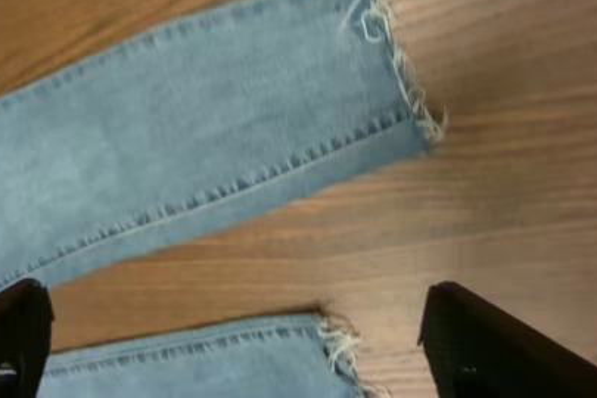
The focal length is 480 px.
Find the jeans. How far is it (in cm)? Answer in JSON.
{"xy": [248, 103], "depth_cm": 34.4}
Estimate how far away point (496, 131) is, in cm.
28.8
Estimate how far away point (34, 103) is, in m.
0.418
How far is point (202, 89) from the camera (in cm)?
35.5
